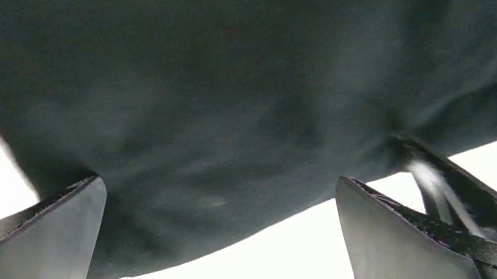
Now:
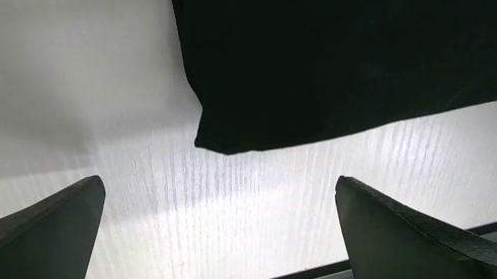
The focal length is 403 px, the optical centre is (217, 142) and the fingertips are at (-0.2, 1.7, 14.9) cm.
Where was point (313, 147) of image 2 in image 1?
[180, 266]
